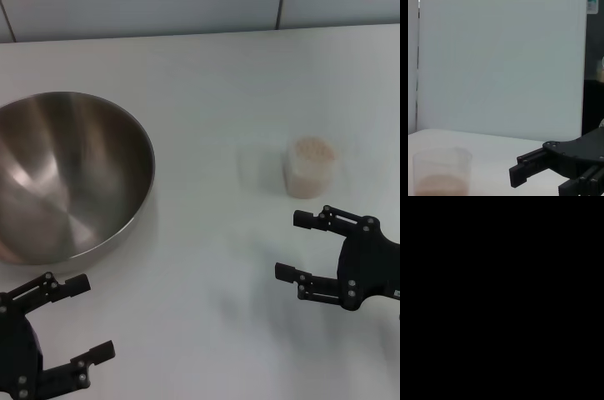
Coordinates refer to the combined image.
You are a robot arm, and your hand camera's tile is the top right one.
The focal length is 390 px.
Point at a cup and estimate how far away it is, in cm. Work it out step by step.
Location: (443, 180)
Opposite edges: (414, 181), (469, 181)
Span in the image = 469 - 414 = 55 px
Real span ≈ 6.1 cm
Distance = focal length * real span / span in the image = 390 * 6.1 / 55 = 43.3 cm
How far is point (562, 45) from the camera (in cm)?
82.4
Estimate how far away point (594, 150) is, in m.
0.384
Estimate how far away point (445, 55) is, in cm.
90.7
